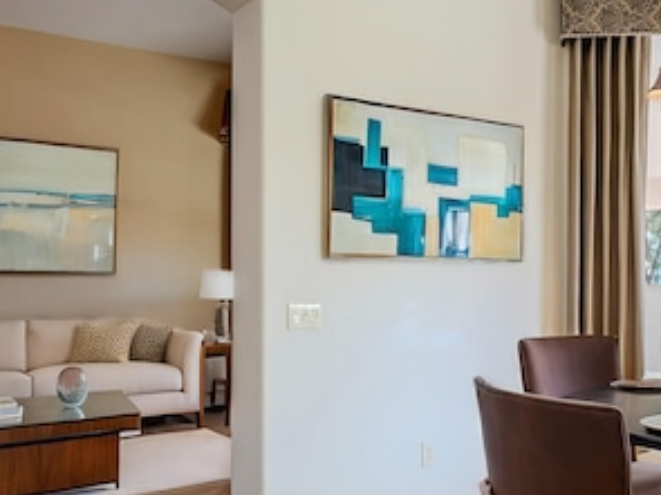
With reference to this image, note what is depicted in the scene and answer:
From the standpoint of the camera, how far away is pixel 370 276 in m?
3.44

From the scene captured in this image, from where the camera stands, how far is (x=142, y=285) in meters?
7.09

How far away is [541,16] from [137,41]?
4.07m

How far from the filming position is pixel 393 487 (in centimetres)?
347

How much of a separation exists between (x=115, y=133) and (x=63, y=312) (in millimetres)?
1622

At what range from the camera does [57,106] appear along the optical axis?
6829 mm

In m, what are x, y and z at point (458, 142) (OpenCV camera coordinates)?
(0.64, -0.52, 3.64)

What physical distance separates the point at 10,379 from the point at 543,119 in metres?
4.21

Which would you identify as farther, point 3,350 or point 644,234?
point 3,350

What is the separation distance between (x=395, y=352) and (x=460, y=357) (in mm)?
384

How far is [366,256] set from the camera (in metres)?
3.41

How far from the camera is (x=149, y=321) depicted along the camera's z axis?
6.92 metres

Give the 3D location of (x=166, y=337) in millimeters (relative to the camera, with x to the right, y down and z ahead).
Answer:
(-1313, 755, 6484)

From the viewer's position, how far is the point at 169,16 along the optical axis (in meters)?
6.19

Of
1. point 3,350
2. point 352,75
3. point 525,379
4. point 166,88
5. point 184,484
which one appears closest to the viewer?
point 525,379

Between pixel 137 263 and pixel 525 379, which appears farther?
pixel 137 263

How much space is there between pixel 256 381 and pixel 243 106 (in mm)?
1206

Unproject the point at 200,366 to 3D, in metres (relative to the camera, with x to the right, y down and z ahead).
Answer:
(-1.01, 0.96, 6.22)

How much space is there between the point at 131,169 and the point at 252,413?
430cm

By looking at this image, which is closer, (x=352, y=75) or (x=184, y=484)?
(x=352, y=75)

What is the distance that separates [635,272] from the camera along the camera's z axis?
387 centimetres

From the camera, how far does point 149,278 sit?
7.12 metres

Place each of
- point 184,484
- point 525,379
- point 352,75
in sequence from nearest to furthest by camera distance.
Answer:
1. point 525,379
2. point 352,75
3. point 184,484
